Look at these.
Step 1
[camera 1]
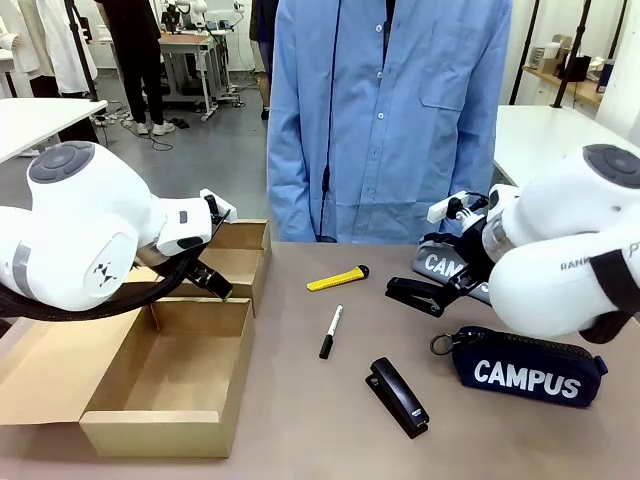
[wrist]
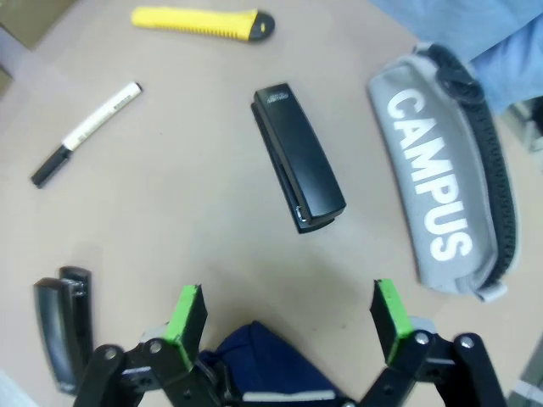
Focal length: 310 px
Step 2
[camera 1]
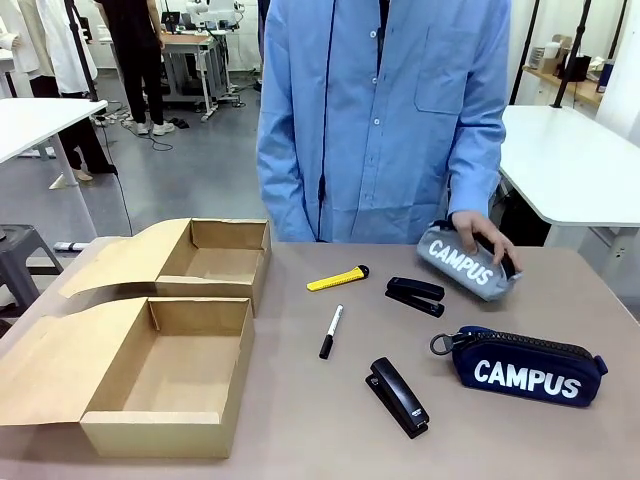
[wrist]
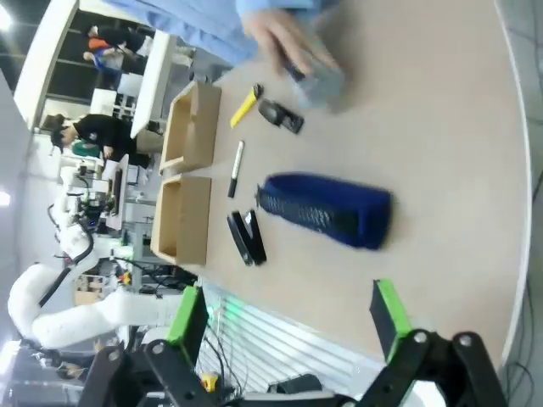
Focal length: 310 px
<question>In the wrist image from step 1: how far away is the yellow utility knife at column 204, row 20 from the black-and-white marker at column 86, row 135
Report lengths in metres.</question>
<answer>0.159 metres</answer>
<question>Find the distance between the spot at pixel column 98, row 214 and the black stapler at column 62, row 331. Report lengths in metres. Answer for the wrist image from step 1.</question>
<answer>0.108 metres</answer>
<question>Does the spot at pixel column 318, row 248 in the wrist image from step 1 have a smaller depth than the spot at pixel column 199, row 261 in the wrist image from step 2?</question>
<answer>yes</answer>
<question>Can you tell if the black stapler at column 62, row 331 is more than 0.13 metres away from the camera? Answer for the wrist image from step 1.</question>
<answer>yes</answer>
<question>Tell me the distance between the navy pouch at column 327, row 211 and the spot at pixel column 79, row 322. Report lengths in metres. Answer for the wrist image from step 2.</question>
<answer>0.862 metres</answer>
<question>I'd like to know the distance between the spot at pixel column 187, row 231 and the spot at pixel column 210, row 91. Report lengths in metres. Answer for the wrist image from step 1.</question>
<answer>0.126 metres</answer>
